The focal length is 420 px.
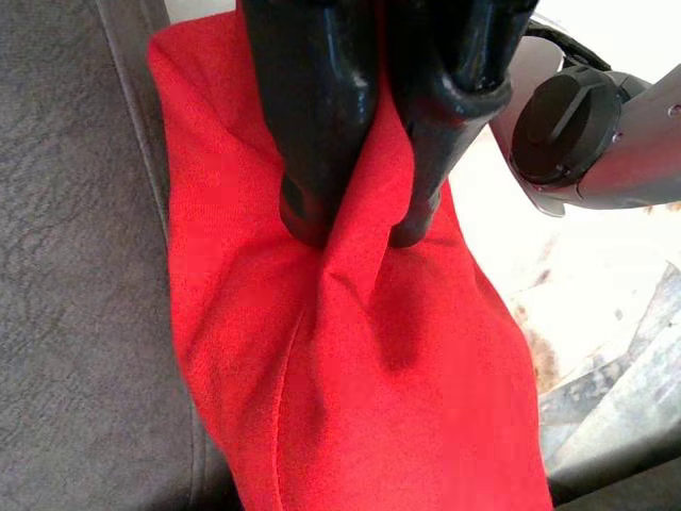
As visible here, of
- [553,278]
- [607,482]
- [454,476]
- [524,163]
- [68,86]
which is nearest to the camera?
[454,476]

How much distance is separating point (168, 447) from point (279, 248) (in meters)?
0.123

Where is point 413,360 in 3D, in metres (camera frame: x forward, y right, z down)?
(0.078, 0.013, 0.020)

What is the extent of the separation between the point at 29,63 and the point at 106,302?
0.076m

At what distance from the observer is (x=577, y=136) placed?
0.895 feet

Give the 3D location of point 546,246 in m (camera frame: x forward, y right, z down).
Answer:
(0.760, 0.363, -0.012)

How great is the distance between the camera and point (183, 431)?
0.176 m

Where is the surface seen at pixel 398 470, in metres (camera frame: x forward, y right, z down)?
(0.073, 0.009, 0.038)

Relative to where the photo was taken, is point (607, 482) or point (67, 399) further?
point (607, 482)

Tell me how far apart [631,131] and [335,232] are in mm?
259

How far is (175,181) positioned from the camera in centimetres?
10.6

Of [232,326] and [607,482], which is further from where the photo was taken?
[607,482]

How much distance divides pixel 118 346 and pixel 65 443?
0.116 feet

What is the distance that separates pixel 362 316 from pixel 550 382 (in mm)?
945

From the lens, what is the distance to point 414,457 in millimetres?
76

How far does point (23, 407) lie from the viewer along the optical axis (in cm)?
13.2

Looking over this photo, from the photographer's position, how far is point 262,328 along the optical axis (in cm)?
8.7

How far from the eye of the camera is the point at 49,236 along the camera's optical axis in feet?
0.422

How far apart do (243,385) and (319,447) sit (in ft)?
0.079

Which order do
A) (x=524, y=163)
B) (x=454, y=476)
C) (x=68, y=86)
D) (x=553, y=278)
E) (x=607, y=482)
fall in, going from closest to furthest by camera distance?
(x=454, y=476)
(x=68, y=86)
(x=524, y=163)
(x=553, y=278)
(x=607, y=482)

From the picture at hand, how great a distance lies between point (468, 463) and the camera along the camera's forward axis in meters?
0.088

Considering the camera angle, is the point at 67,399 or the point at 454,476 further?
the point at 67,399

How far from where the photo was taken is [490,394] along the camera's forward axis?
3.92 inches
